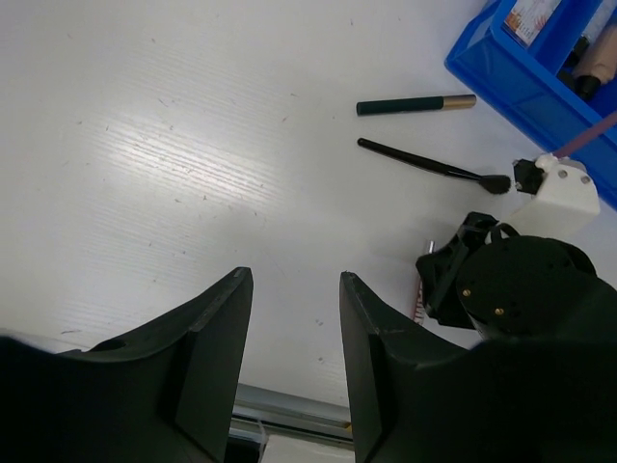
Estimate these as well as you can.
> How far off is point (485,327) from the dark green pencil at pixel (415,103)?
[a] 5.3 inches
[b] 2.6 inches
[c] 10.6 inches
c
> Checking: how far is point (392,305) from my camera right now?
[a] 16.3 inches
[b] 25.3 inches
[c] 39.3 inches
a
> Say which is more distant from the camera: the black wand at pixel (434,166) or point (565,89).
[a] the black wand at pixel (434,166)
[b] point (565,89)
a
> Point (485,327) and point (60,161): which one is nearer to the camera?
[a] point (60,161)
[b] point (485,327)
b
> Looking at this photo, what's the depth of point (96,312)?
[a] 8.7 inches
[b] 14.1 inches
b
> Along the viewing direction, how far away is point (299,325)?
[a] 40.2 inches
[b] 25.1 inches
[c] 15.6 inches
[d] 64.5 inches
c
